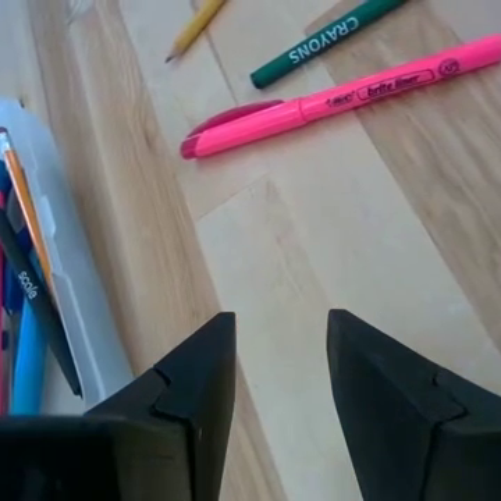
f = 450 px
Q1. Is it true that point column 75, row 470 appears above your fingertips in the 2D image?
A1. no

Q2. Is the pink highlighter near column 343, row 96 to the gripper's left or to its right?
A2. right

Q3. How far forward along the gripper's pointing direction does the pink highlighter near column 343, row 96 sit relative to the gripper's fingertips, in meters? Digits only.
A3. 0.097

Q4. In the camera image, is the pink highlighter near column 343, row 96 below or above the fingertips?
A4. above

